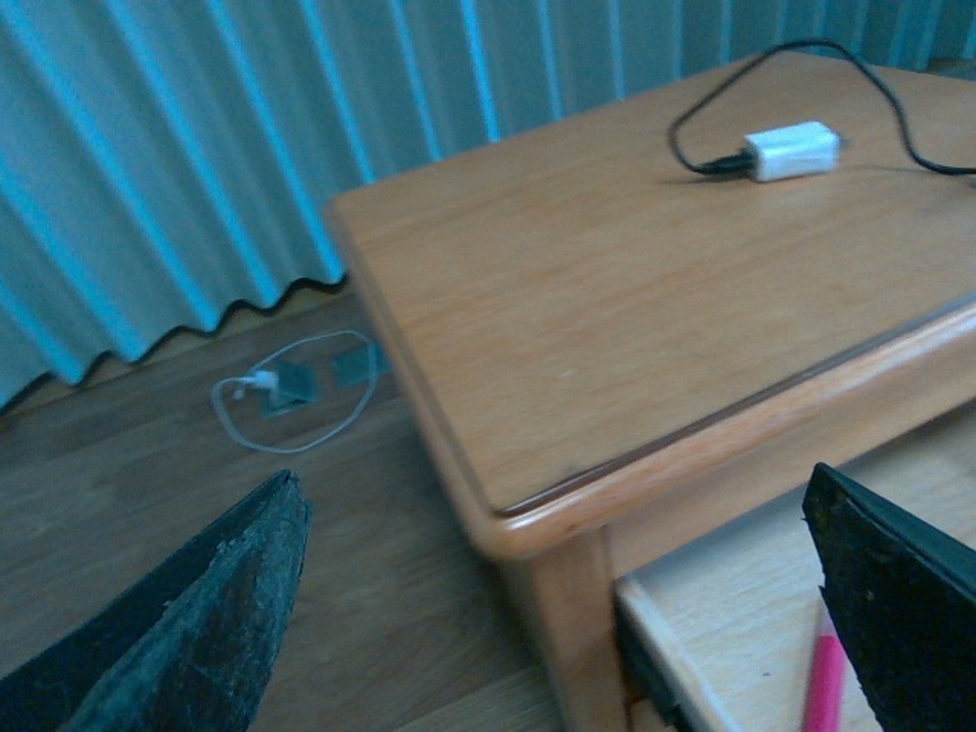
Q: you're the gripper. is the table leg located at [565, 586] less than 10 centimetres from your fingertips? Format: JSON
A: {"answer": false}
Q: you're the gripper. is the pink marker located at [828, 667] less than 60 centimetres from your fingertips? Format: JSON
A: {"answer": true}
Q: you're the gripper. is the drawer located at [720, 613] less than 60 centimetres from your fingertips? Format: JSON
A: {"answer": true}
